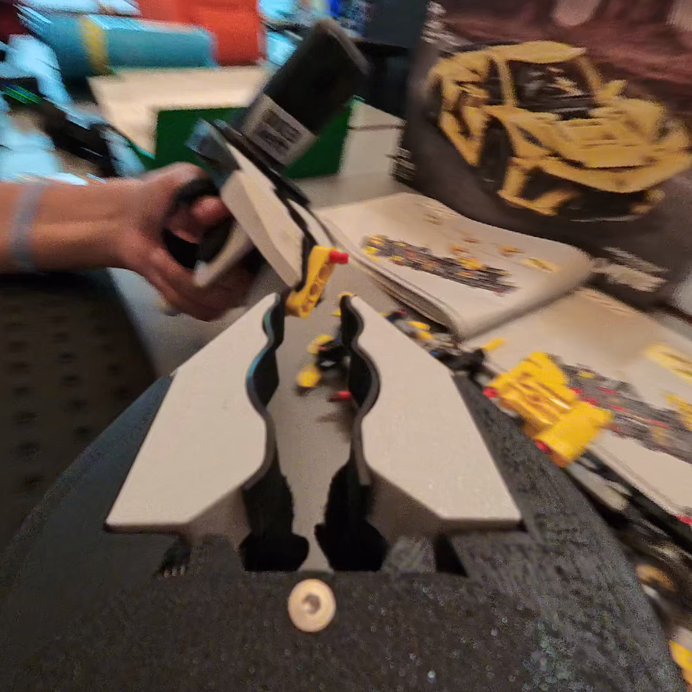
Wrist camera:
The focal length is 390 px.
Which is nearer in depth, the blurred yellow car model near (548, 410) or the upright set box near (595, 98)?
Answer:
the blurred yellow car model
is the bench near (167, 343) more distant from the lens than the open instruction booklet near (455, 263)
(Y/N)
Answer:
N
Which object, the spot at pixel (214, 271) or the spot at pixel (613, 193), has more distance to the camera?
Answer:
the spot at pixel (613, 193)
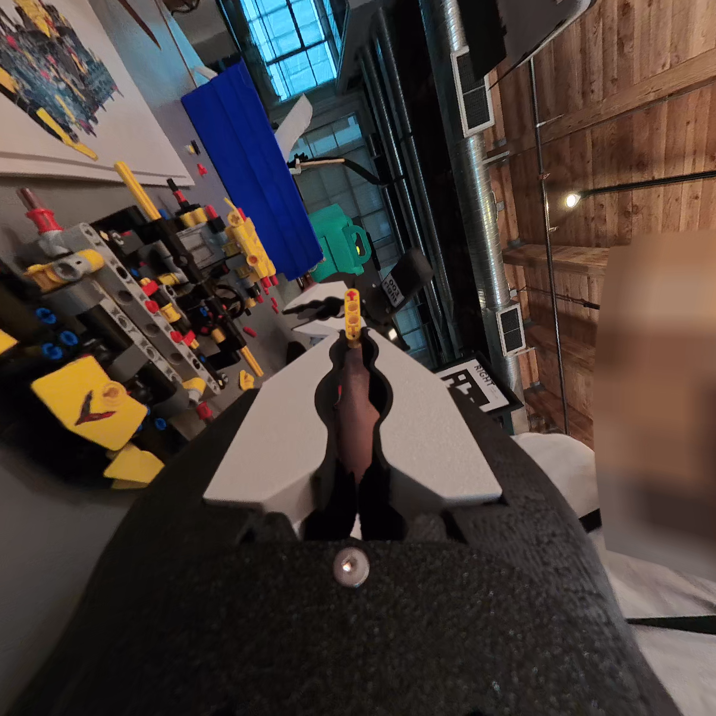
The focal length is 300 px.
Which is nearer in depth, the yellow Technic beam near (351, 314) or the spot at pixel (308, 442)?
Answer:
the spot at pixel (308, 442)
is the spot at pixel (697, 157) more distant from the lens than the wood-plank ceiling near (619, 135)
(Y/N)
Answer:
N
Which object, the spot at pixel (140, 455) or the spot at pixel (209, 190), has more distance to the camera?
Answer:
the spot at pixel (209, 190)
